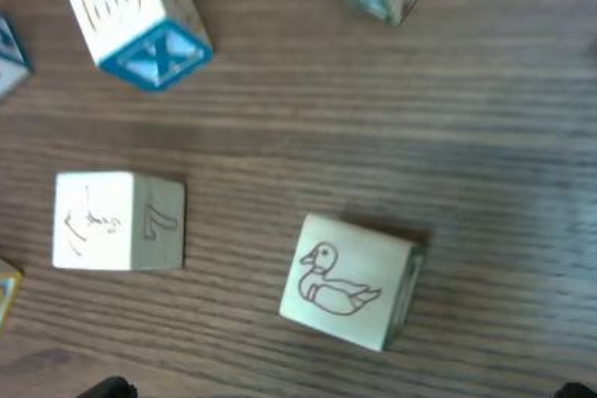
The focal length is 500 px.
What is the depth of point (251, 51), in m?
0.178
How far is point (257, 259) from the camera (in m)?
0.173
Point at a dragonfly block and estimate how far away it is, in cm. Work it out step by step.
Pixel: (120, 212)
Edge pixels: (119, 172), (119, 270)
Size in pixels = 270 - 172 = 98 px
True size ≈ 3.0 cm
Depth = focal length · true size / size in pixels = 500 · 3.0 / 98 = 15.3 cm
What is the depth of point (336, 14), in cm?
16.9
